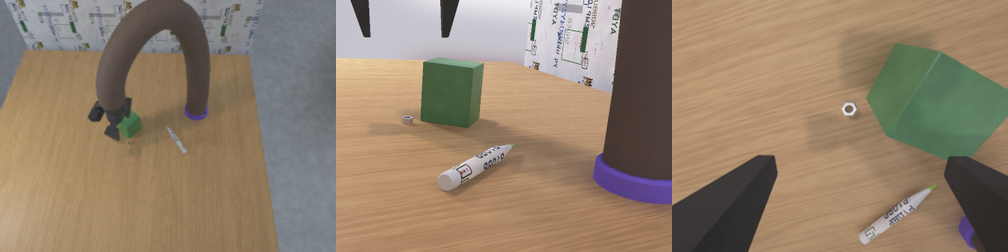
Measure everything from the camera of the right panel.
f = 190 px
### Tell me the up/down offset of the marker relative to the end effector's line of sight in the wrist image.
15.5cm down

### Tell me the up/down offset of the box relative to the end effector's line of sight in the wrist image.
2.3cm up

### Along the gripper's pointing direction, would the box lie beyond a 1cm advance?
yep

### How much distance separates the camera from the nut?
19.0cm

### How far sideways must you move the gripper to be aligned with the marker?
5.9cm right

